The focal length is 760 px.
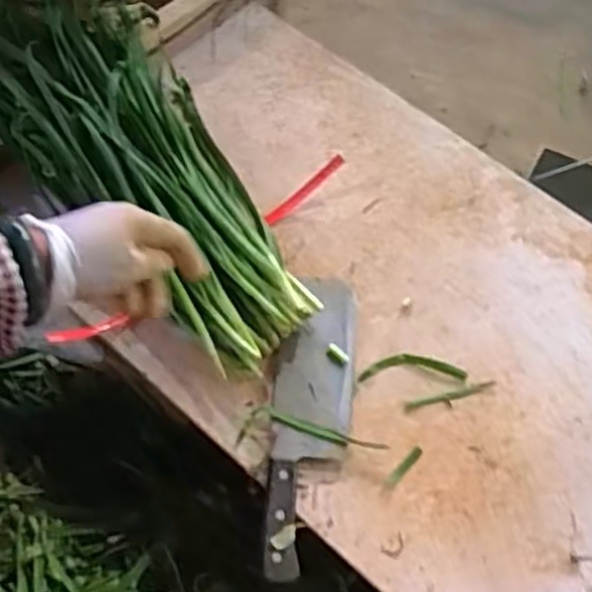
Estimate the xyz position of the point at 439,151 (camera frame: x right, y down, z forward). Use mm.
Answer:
(149, -150, 783)

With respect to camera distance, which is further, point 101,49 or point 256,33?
point 256,33

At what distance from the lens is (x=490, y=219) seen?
2.479 ft

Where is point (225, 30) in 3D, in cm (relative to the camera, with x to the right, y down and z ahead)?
(-8.1, -30.3, 85.0)

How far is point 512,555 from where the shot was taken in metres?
0.62

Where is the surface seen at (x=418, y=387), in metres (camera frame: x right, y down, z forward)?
(0.109, 0.081, 0.681)

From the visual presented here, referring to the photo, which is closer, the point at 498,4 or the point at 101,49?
the point at 101,49

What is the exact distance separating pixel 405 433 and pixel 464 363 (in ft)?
0.28

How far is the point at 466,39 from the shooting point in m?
1.24

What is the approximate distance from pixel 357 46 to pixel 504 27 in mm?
252

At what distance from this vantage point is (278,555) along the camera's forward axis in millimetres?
602

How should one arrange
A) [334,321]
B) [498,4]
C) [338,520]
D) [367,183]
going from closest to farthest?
[338,520]
[334,321]
[367,183]
[498,4]

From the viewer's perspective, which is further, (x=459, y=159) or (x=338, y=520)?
(x=459, y=159)

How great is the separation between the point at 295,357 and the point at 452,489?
173 mm

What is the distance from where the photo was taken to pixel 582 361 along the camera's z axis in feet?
2.26

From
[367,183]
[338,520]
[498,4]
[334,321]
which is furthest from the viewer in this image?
[498,4]

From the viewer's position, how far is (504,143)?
1148mm

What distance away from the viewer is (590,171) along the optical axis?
1069mm

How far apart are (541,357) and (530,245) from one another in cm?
11.9

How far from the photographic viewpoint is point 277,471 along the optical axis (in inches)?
24.55

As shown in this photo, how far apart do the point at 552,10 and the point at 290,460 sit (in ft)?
3.25

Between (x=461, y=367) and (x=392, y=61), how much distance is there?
711 millimetres

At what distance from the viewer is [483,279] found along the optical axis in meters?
0.73
